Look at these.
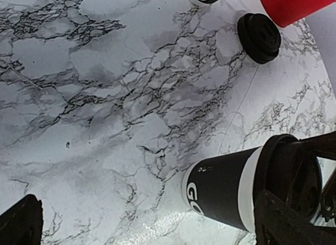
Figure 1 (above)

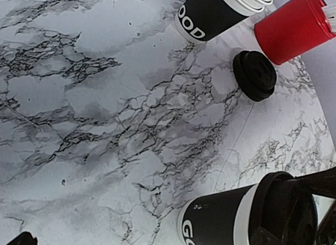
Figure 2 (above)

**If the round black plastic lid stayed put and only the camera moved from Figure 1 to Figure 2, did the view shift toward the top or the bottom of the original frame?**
the top

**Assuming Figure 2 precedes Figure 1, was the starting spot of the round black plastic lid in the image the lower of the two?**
yes

